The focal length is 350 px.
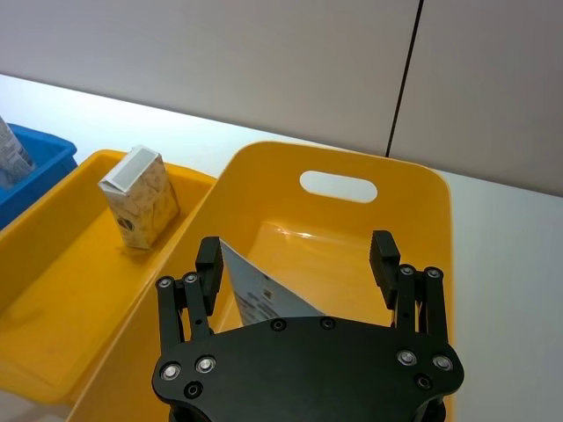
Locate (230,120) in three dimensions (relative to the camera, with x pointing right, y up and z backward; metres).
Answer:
(-0.088, 0.152, -0.585)

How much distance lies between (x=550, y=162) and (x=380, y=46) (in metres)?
0.25

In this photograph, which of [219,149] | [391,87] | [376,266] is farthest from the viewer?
[219,149]

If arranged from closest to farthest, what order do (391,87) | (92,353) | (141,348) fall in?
1. (141,348)
2. (92,353)
3. (391,87)

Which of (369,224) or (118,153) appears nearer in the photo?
(369,224)

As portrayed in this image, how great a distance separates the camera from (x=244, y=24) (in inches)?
17.61

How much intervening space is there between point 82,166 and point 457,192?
0.48m

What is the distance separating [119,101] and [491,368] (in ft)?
2.29

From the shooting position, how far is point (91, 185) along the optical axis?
16.68 inches

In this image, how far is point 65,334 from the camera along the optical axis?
342 millimetres

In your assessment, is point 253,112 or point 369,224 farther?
point 253,112

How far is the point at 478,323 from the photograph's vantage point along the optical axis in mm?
339

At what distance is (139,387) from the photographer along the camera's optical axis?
23.8 cm

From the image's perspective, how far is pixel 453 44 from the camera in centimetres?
36.6

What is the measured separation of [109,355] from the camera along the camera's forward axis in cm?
20.6

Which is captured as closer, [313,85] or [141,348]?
[141,348]

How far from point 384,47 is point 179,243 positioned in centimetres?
31.9

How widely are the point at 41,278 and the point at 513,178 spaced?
58.7 centimetres

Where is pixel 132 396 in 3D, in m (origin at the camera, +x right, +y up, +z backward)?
(-0.102, -0.127, -0.232)

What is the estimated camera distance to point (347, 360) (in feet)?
0.34

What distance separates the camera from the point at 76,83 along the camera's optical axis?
2.219ft

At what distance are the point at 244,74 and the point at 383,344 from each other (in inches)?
18.57

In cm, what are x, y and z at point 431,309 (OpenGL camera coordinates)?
(6.2, -4.1, -14.3)
